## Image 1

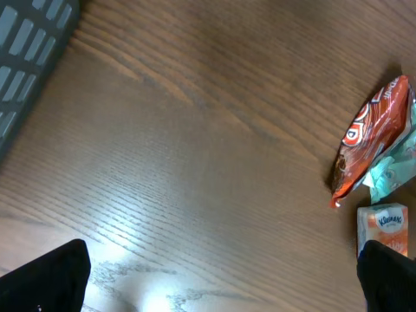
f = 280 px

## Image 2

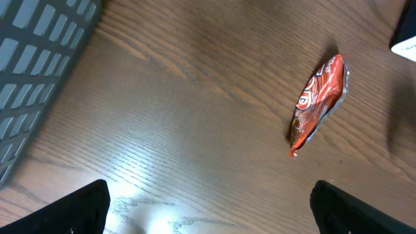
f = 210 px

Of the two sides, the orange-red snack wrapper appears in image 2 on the right.
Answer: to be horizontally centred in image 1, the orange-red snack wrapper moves left.
